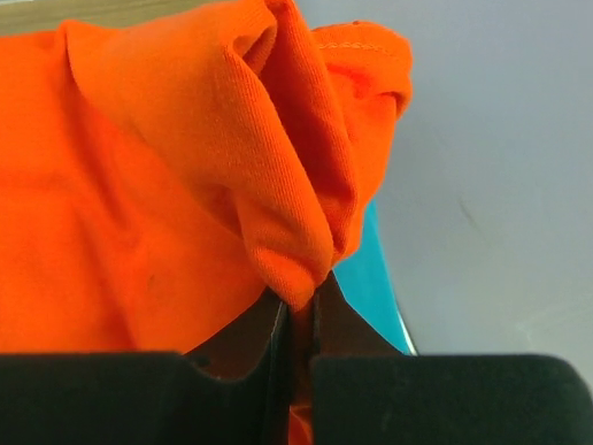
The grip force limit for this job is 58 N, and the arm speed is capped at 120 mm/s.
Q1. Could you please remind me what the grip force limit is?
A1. The grip force limit is 58 N.

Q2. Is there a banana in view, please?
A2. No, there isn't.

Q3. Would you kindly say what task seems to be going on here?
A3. The gripper seems to be picking up or folding a piece of bright orange cloth.

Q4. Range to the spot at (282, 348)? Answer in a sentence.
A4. Looking through the camera, the spot at (282, 348) is about 93 millimeters away.

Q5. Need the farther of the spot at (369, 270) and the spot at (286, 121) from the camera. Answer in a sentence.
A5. Comparing how far the spot at (369, 270) and the spot at (286, 121) are from the camera, the farther is the spot at (369, 270).

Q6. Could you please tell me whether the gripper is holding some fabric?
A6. Yes, the gripper is pinching a piece of fabric between its jaws.

